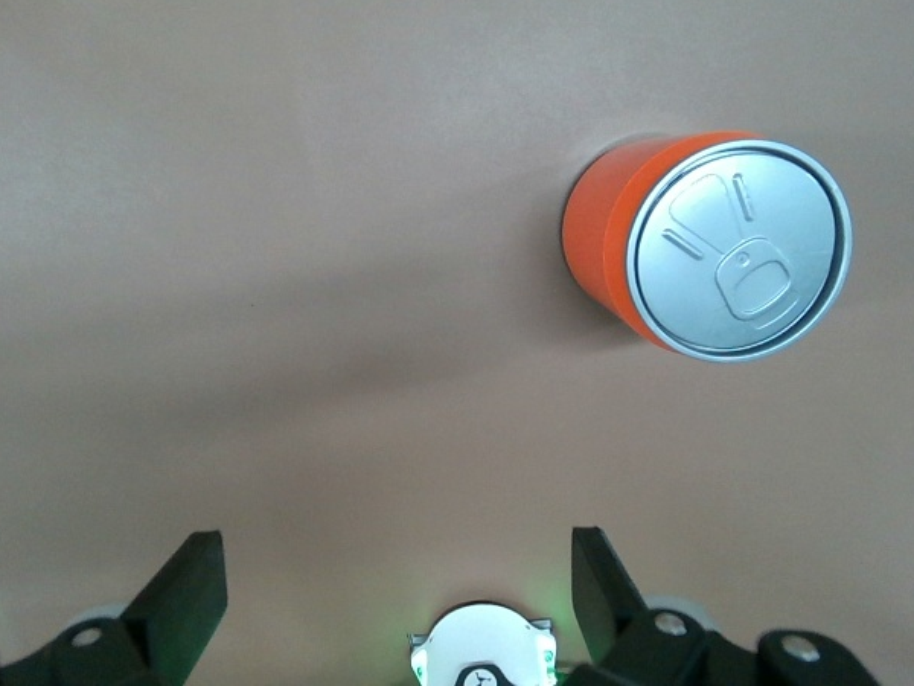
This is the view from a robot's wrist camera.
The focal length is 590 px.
### Left or right: which way must the jaws travel to line up with the grey lid?
[A] right
[B] left
[A]

### From the wrist camera's point of view, how high or low is the grey lid relative to the gripper's aim?
[A] 4 inches down
[B] 4 inches up
[B]

### Report the depth value at the grey lid.
[A] 35 inches
[B] 24 inches
[C] 12 inches
[D] 17 inches
[D]

